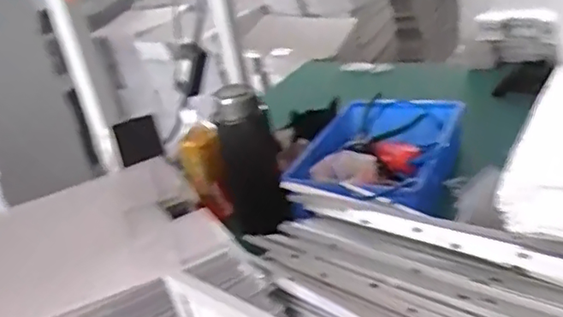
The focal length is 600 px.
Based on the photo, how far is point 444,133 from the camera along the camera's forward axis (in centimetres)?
91.0

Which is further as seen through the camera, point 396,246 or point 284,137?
point 284,137

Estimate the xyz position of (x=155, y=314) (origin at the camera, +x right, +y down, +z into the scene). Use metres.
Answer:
(-0.117, 0.145, 0.559)

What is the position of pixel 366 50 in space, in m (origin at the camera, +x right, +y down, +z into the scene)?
(0.282, -0.356, 2.000)

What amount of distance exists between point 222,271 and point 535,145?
31.4 cm

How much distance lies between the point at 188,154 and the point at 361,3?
1.143 metres

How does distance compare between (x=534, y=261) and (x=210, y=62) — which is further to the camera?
(x=210, y=62)

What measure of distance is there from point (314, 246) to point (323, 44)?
115.3 cm

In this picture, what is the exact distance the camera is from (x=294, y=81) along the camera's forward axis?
1.493 meters

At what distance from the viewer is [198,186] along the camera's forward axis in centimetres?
90.6

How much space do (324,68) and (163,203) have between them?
85.4cm

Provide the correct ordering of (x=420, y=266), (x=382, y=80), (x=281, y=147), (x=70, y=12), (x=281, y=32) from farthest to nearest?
1. (x=281, y=32)
2. (x=382, y=80)
3. (x=281, y=147)
4. (x=70, y=12)
5. (x=420, y=266)

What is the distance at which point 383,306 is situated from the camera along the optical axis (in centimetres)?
59.5

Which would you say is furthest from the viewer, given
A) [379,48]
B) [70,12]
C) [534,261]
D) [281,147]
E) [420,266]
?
[379,48]

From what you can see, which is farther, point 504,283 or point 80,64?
point 80,64

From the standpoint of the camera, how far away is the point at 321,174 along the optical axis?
0.842 m

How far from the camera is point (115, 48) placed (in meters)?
1.857

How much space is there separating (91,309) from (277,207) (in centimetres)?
41.9

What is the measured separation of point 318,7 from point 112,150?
123.0cm

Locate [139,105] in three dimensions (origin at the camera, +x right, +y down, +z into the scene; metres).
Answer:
(-0.477, -0.177, 2.034)

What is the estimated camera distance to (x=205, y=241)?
0.594 metres

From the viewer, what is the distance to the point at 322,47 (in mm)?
1772

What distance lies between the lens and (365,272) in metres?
0.640
